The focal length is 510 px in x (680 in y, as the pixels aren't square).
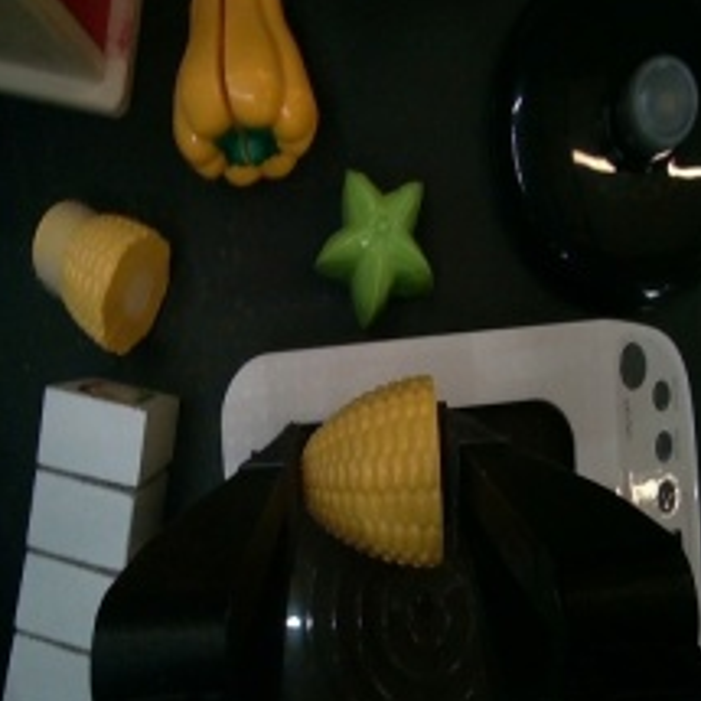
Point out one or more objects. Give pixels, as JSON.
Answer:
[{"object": "yellow pepper", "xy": [239, 70]}, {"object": "white stove", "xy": [640, 428]}, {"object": "black lid", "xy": [640, 135]}, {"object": "green star", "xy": [373, 233]}]

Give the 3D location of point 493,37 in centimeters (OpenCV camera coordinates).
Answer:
(6.3, -10.2, 22.2)

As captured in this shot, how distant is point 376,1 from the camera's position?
0.732 ft

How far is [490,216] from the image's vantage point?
8.65 inches

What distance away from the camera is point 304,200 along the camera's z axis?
0.221 meters

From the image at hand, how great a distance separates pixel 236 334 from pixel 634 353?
163mm

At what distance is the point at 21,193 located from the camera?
0.222 metres

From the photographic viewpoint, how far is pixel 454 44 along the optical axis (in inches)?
8.75

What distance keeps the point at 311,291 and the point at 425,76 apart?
8.6cm

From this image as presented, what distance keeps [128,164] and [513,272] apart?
169 millimetres

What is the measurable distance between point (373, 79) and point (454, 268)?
71 millimetres

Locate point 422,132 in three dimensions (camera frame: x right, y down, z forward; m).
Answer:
(0.031, -0.071, 0.221)

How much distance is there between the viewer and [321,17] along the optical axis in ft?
0.731

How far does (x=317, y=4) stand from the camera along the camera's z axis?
0.223 meters

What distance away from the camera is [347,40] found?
8.76 inches
